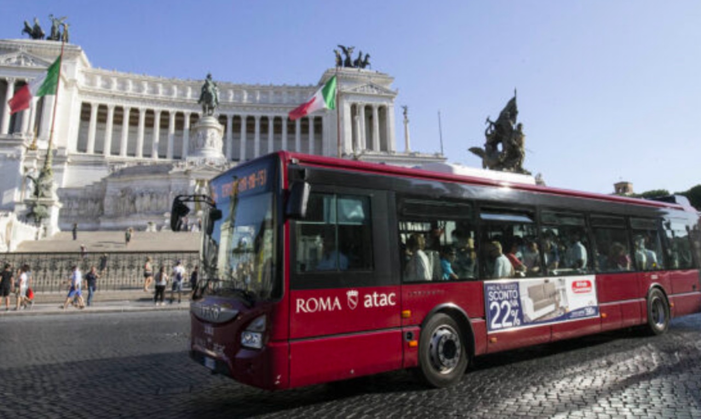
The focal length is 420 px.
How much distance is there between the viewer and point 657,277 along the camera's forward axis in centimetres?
876

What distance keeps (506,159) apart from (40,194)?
3330 cm

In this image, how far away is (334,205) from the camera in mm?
4805

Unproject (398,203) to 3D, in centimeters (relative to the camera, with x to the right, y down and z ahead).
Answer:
(62, -7, 536)

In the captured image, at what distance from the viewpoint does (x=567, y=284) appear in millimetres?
6879

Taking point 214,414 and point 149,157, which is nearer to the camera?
point 214,414

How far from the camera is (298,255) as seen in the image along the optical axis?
4.39m

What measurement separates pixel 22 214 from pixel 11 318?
90.4 feet

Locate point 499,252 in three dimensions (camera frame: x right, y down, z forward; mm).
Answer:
(2214, 638, 6180)

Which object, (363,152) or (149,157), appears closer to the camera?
(363,152)

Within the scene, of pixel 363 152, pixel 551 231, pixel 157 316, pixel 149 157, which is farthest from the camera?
pixel 149 157

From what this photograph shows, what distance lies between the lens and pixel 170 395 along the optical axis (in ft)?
16.6

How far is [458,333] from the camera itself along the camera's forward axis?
219 inches

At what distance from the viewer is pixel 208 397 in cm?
499

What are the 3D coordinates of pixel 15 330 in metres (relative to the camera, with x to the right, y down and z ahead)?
(-8.60, 3.10, 10.68)

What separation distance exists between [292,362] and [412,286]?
1758 mm

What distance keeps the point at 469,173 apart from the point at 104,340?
834 cm

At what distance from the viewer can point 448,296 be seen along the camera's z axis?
548cm

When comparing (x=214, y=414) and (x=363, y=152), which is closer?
(x=214, y=414)

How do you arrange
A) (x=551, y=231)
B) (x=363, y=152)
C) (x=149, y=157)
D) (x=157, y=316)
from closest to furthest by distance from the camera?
1. (x=551, y=231)
2. (x=157, y=316)
3. (x=363, y=152)
4. (x=149, y=157)

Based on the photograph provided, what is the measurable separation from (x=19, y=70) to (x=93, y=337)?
67.5 meters

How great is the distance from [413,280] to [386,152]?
5359cm

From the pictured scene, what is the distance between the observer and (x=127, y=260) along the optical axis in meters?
21.1
